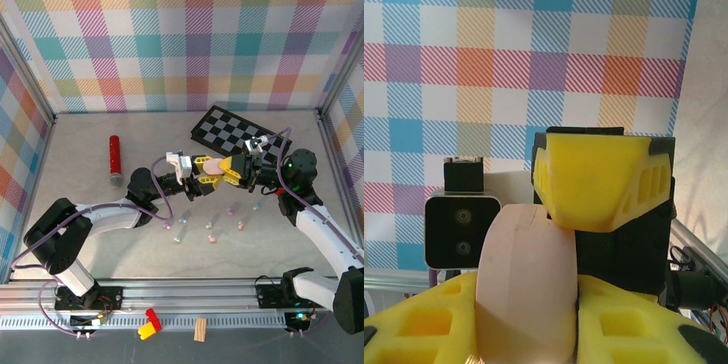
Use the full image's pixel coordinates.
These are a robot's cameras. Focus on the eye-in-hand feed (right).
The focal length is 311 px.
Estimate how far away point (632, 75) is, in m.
0.728
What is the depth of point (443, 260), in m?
0.167
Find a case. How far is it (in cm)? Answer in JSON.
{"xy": [525, 285], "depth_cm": 7.7}
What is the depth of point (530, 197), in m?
0.179
